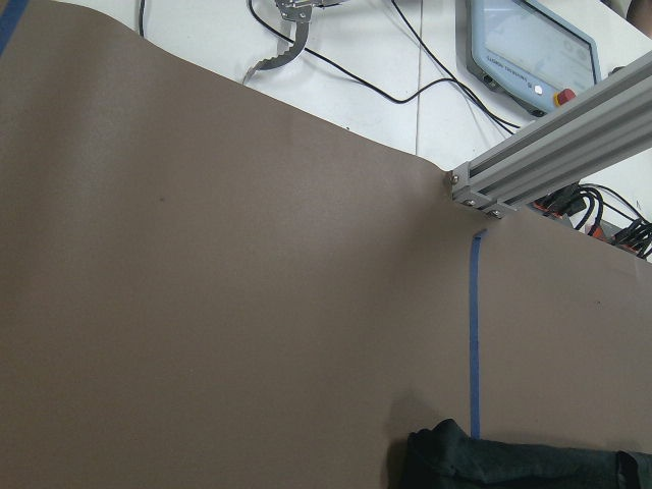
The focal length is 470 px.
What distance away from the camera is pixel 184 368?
11.57 inches

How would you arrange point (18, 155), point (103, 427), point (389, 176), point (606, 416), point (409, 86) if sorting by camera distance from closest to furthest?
point (103, 427)
point (18, 155)
point (389, 176)
point (606, 416)
point (409, 86)

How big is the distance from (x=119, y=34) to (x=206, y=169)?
115 millimetres

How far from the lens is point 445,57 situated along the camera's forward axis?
0.693 metres

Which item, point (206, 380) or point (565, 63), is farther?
point (565, 63)

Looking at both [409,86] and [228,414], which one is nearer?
[228,414]

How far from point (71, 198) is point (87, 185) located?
12 mm

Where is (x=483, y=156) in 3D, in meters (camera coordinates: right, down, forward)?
(0.140, -0.081, 0.424)

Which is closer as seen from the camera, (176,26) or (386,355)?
(386,355)

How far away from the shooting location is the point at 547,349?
45.8cm

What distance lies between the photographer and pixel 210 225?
1.082ft

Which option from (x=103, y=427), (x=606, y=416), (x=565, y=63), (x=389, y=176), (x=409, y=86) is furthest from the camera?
(x=565, y=63)

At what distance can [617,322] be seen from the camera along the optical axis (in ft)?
1.723

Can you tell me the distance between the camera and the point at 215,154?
348 millimetres

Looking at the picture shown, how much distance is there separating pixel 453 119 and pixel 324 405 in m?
0.472

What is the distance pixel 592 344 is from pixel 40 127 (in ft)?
1.728

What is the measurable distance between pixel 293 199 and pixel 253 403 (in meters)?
0.154

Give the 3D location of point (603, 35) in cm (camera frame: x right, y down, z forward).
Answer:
(57.6, -44.1, 98.0)

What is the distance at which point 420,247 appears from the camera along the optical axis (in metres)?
0.417

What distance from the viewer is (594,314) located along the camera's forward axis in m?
0.509

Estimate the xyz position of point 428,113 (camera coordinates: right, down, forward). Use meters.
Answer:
(0.137, -0.180, 0.638)

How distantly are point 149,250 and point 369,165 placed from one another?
0.202 meters

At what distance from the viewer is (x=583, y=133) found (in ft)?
1.124
